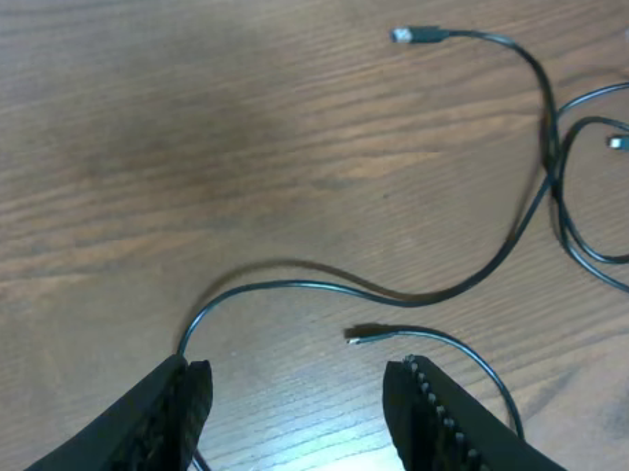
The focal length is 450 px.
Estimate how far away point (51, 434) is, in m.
0.277
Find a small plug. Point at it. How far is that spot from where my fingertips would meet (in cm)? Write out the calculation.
Where the fingertips would meet: pixel (294, 382), depth ≈ 9.5 cm
Small plug: pixel (407, 33), depth ≈ 36.3 cm
Forward = object depth - fingertip depth = 36.3 - 9.5 = 26.8 cm
Right of the fingertips ≈ 8.9 cm
Down from the fingertips ≈ -18.9 cm
Total distance = sqrt(forward^2 + right^2 + down^2) = sqrt(26.8^2 + 8.9^2 + (-18.9)^2) = 34.0 cm
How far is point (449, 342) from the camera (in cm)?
30.9
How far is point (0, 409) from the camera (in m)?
0.277
